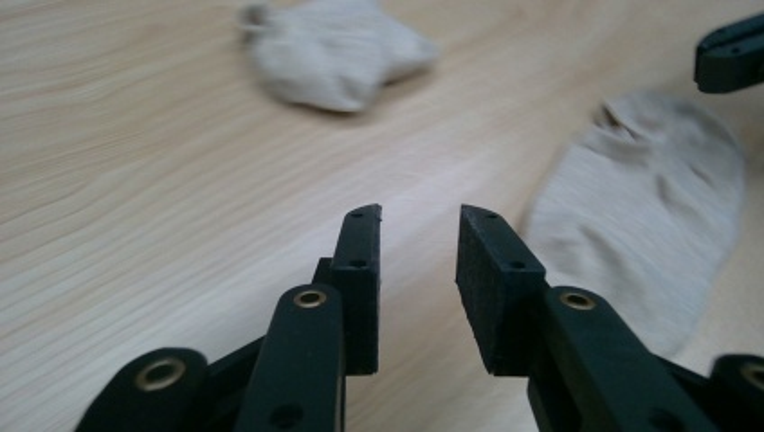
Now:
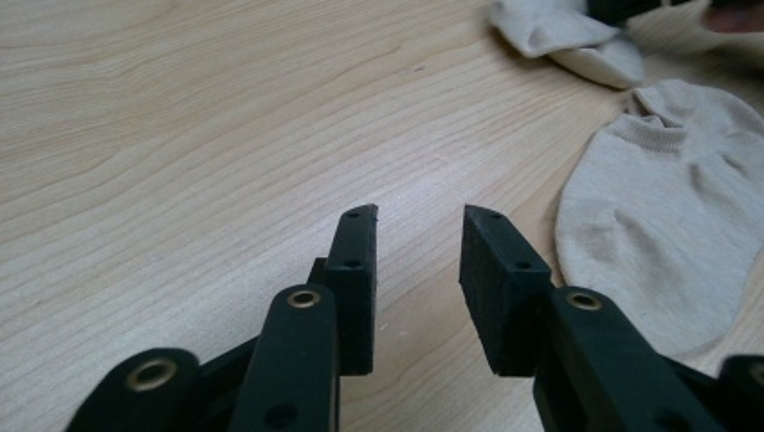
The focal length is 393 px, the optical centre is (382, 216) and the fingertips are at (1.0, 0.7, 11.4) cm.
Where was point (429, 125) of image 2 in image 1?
[402, 141]
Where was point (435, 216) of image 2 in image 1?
[411, 230]
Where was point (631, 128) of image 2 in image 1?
[601, 141]
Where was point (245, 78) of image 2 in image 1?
[222, 100]
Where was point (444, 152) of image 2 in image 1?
[415, 169]
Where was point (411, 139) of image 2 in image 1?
[384, 156]
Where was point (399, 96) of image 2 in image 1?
[374, 113]
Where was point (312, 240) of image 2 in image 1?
[287, 258]
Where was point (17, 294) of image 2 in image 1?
out of view
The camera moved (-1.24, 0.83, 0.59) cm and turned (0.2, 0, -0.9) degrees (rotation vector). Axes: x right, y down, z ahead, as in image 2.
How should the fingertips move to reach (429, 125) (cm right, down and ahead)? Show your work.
Same point in image 1: (402, 141)
Lens distortion: small
With the camera's turn undone = (402, 141) rotated by (-0.2, 0, 0.9) degrees = (403, 143)
Parallax in x = 403 − 429 = -26 px
Pixels from centre = 403 − 382 = 21 px
Depth = (focal length × move right − pixels from centre × move ahead) / parallax = (393 × (-1.24) − 21 × 0.59) / (-26) = (-487.32 − 12.39) / (-26) = -499.71 / (-26) = 19.2 cm
Right of the camera = (x − centre x) × depth / focal length = (429 − 382) × 19.2 / 393 = 2.3 cm
Down from the camera = (y − centre y) × depth / focal length = (125 − 216) × 19.2 / 393 = -4.4 cm
From the fingertips = (right, down, depth) − fingertips = (2.3, -4.4, 19.2) − (1.0, 0.7, 11.4) = (1.3, -5.1, 7.8) cm
If I closed now, would that point be between the fingertips? no
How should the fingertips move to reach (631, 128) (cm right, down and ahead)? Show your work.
Same point in image 1: (601, 141)
Lens distortion: small
With the camera's turn undone = (601, 141) rotated by (-0.2, 0, 0.9) degrees = (602, 146)
Parallax in x = 602 − 631 = -29 px
Pixels from centre = 602 − 382 = 220 px
Depth = (focal length × move right − pixels from centre × move ahead) / parallax = (393 × (-1.24) − 220 × 0.59) / (-29) = (-487.32 − 129.8) / (-29) = -617.12 / (-29) = 21.3 cm
Right of the camera ≈ 13.7 cm
Down from the camera ≈ -4.8 cm
From the fingertips = (right, down, depth) − fingertips = (13.7, -4.8, 21.3) − (1.0, 0.7, 11.4) = (12.7, -5.5, 9.9) cm
If I closed now, would that point be between the fingertips? no
